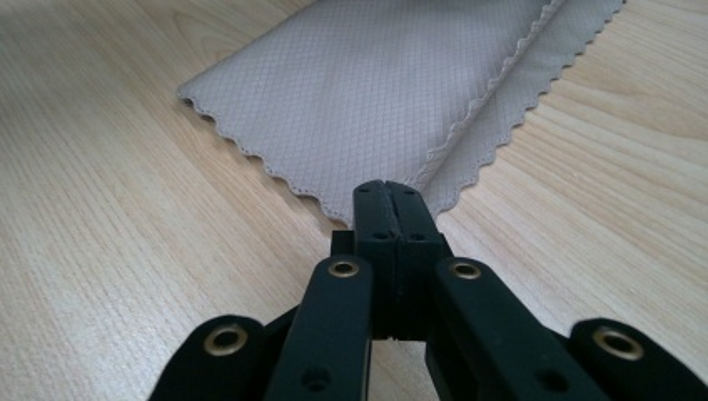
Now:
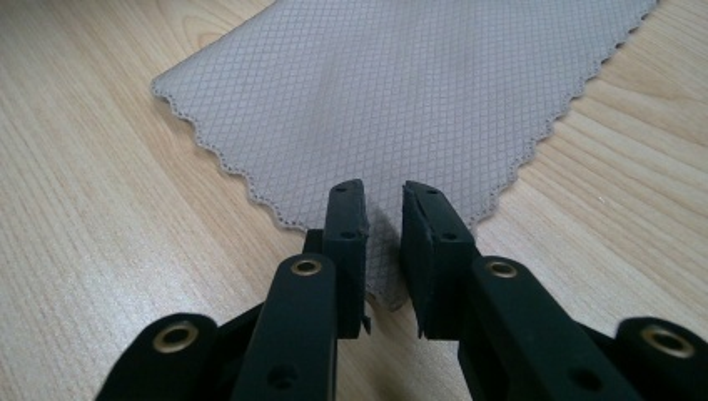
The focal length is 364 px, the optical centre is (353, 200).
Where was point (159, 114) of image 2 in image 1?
[184, 116]
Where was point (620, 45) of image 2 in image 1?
[579, 54]
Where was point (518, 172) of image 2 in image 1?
[497, 153]
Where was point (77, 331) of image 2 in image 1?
[120, 296]
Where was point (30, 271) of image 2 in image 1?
[76, 247]
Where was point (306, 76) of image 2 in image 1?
[313, 82]
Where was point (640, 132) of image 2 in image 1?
[604, 121]
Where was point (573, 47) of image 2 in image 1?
[542, 55]
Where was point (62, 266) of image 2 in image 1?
[104, 243]
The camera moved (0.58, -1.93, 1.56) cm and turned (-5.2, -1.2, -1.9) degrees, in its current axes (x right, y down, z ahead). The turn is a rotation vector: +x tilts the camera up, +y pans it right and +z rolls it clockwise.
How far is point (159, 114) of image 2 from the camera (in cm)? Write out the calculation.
Match in image 1: (184, 116)
Lens distortion: small
Without the rotation = (184, 116) rotated by (5.2, 1.2, 1.9) degrees = (192, 76)
Parallax in y = 76 − 114 = -38 px
Pixels from centre = 76 − 200 = -124 px
Depth = (focal length × move down − pixels from centre × move ahead) / parallax = (364 × (-1.93) − (-124) × 1.56) / (-38) = (-702.52 − (-193.44)) / (-38) = -509.08 / (-38) = 13.4 cm
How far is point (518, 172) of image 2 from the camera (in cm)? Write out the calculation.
Match in image 1: (497, 153)
Lens distortion: small
Without the rotation = (497, 153) rotated by (5.2, 1.2, 1.9) degrees = (510, 123)
Parallax in y = 123 − 172 = -49 px
Pixels from centre = 123 − 200 = -77 px
Depth = (focal length × move down − pixels from centre × move ahead) / parallax = (364 × (-1.93) − (-77) × 1.56) / (-49) = (-702.52 − (-120.12)) / (-49) = -582.4 / (-49) = 11.9 cm
